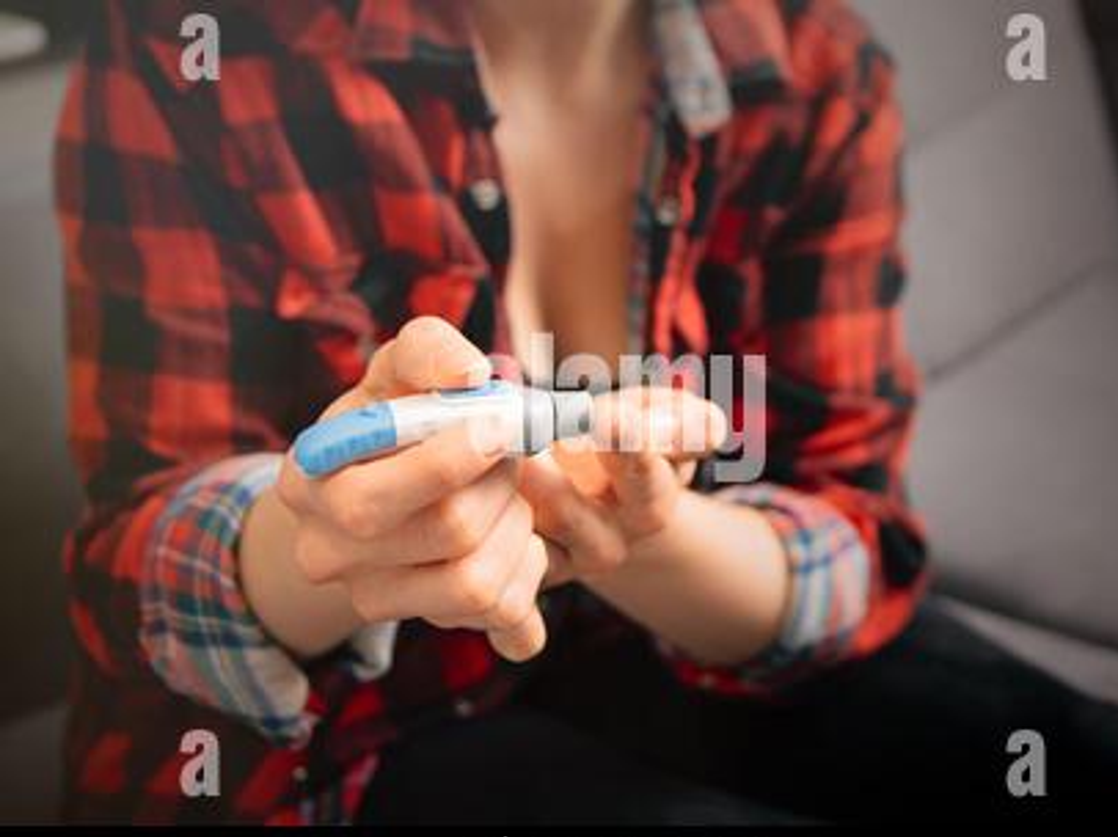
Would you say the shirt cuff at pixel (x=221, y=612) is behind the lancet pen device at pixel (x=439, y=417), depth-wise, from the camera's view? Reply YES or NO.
YES
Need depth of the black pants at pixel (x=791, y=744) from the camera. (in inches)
40.2
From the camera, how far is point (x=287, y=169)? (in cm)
88.0
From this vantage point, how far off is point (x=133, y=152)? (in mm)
872
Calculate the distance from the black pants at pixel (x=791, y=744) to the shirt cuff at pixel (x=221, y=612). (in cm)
30.7
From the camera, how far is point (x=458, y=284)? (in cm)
91.1
